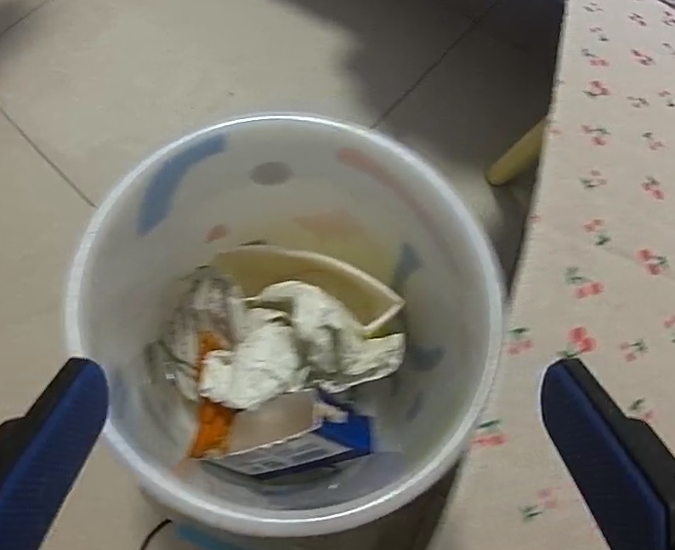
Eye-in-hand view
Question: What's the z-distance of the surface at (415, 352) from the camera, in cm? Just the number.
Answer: 29.7

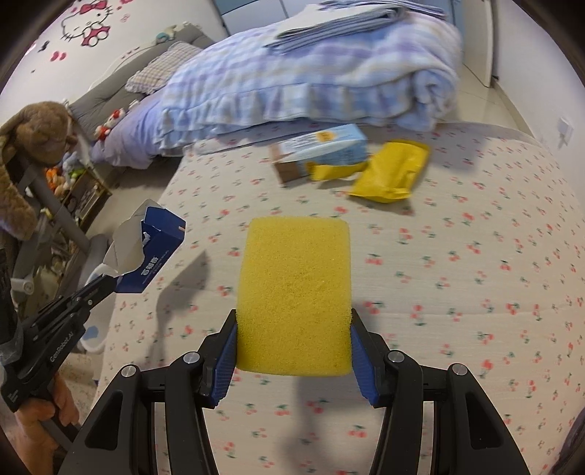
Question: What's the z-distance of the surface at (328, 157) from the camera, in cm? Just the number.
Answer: 25.2

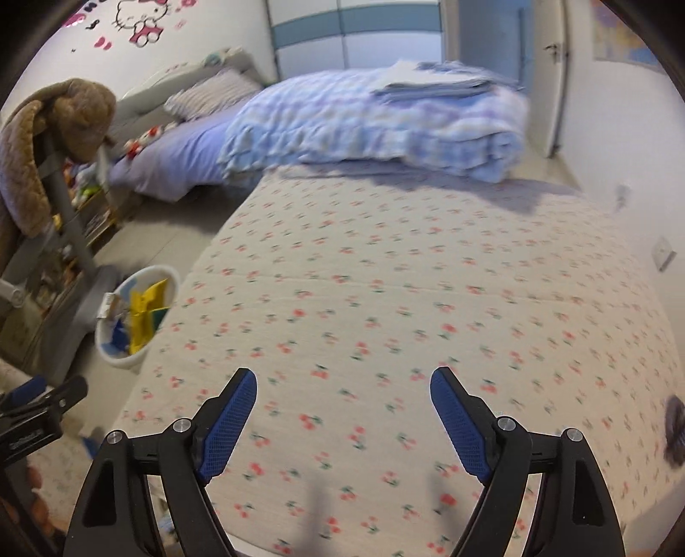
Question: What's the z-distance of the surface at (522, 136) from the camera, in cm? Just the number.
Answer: 28.0

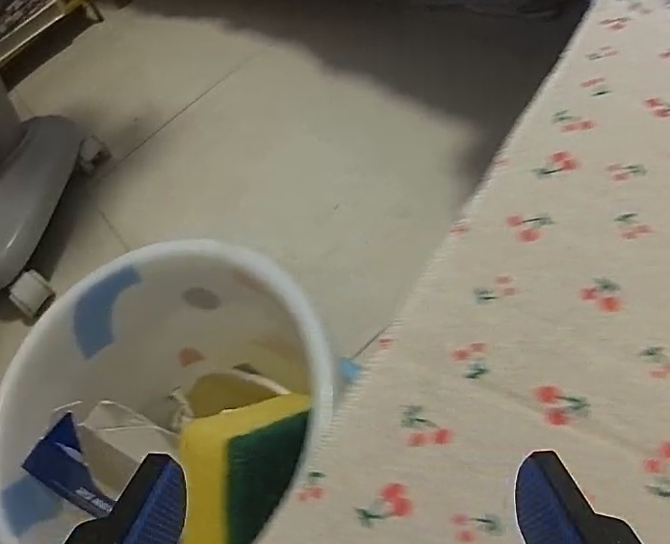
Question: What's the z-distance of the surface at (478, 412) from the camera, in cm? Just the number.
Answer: 19.1

